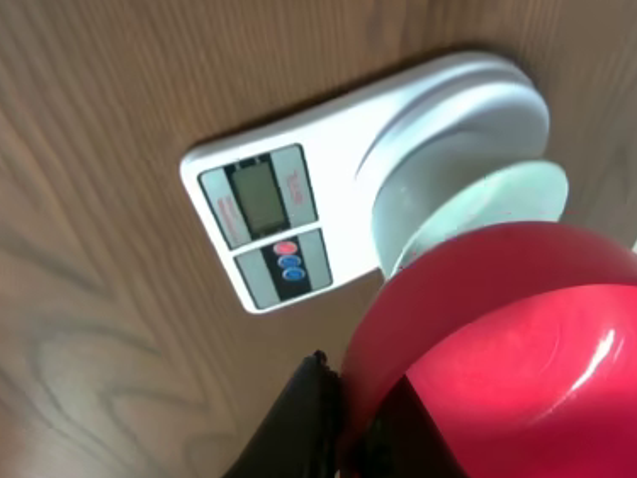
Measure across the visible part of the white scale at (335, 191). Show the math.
Physical span ≈ 21.5 cm
Edge pixels: (208, 236), (548, 122)
Span in the image = √((548 - 208)² + (236 - 122)²) = 359 px
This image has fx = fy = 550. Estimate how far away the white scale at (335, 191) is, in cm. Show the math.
Distance = focal length · physical span / span in the image = 550 · 21.5 / 359 = 32.9 cm
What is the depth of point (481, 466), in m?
0.111
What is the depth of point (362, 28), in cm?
27.9
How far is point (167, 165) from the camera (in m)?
0.279
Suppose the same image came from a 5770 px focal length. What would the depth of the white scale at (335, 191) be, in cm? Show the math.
Distance = focal length · physical span / span in the image = 5770 · 21.5 / 359 = 345.6 cm
